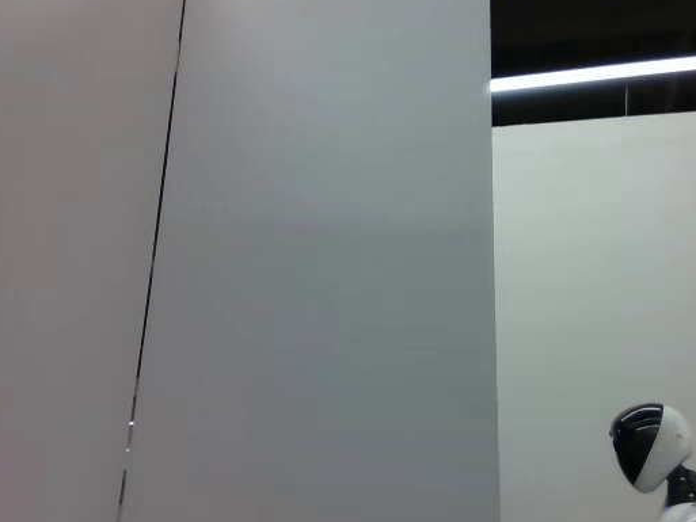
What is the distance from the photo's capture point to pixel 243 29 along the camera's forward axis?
1.113m

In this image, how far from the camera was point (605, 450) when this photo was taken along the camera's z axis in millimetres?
2376

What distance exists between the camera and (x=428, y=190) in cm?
96.4

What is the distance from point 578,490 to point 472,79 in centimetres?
167.8

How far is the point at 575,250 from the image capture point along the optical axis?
2616 mm

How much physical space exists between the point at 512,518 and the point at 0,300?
6.376 feet

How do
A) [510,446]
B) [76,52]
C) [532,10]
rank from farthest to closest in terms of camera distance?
[532,10], [510,446], [76,52]

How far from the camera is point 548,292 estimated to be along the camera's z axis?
101.48 inches

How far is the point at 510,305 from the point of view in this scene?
258.1 centimetres

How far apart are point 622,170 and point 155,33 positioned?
2006mm

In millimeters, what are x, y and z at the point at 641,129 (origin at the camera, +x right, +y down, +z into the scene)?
(965, -434, 2742)

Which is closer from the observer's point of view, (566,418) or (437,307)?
(437,307)

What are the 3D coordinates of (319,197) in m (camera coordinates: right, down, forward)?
(-0.034, -0.077, 0.989)

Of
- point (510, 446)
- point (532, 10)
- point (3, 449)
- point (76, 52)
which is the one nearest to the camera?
point (3, 449)

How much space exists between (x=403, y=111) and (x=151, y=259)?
354 millimetres

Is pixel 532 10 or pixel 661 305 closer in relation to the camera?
pixel 661 305

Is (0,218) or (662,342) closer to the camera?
(0,218)

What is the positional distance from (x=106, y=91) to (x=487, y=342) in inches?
19.54

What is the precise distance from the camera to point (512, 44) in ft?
12.712

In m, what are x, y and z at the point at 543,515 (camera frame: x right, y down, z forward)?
(0.551, 0.721, 2.338)

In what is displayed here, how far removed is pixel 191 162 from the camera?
3.420ft

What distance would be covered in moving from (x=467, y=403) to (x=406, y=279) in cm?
15.4

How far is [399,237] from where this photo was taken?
950mm
